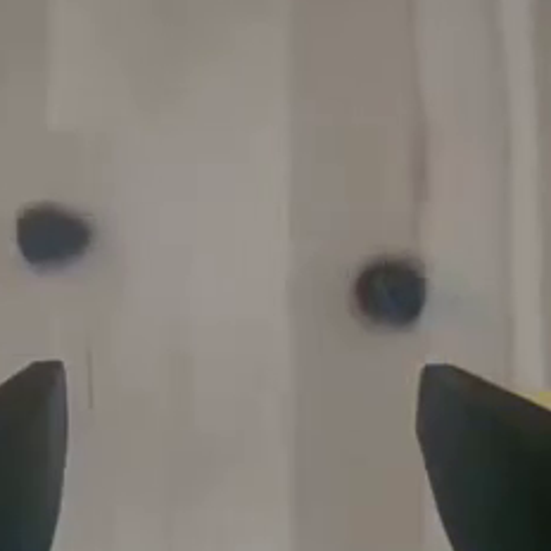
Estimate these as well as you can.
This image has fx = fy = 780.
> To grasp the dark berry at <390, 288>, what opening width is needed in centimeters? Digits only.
2.5
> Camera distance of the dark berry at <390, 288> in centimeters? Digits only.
26.9
